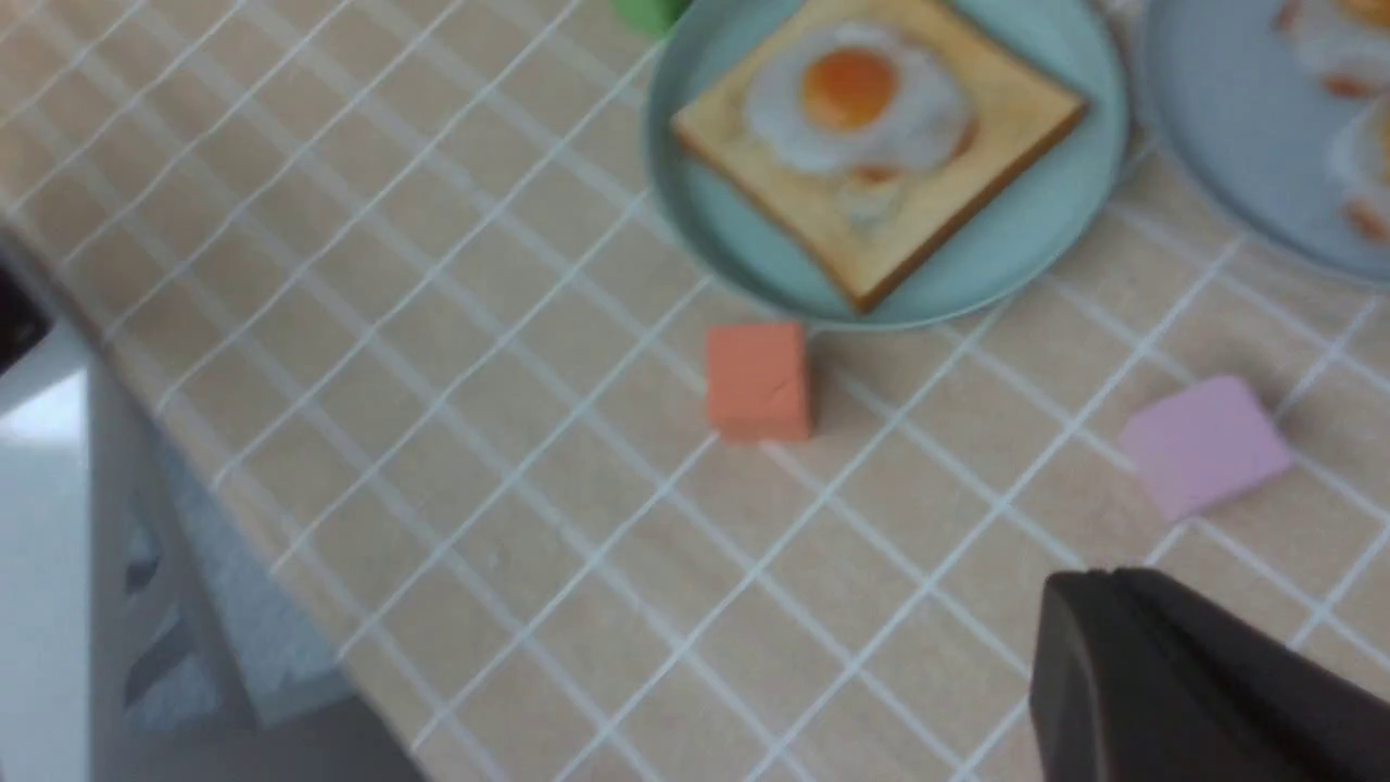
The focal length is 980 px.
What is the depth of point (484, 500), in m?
0.391
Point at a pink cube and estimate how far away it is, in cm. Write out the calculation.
Position in the image: (1203, 446)
Endpoints: (1176, 394), (1231, 498)
Size in pixels = √((1231 − 1176)² + (498 − 394)²) = 118 px
Actual size ≈ 3.6 cm
Depth = focal length × actual size / size in pixels = 980 × 3.6 / 118 = 29.9 cm
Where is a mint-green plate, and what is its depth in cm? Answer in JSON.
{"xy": [1025, 229], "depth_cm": 38.0}
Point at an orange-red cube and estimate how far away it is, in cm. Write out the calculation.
Position in the image: (755, 351)
Endpoints: (757, 324), (760, 439)
Size in pixels = √((760 − 757)² + (439 − 324)²) = 115 px
Actual size ≈ 4.2 cm
Depth = focal length × actual size / size in pixels = 980 × 4.2 / 115 = 35.8 cm
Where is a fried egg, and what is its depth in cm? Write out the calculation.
Position in the image: (856, 106)
Endpoints: (745, 97), (967, 100)
Size in pixels = √((967 − 745)² + (100 − 97)²) = 222 px
Actual size ≈ 8.8 cm
Depth = focal length × actual size / size in pixels = 980 × 8.8 / 222 = 38.8 cm
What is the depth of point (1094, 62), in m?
0.384
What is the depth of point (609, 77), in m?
0.442
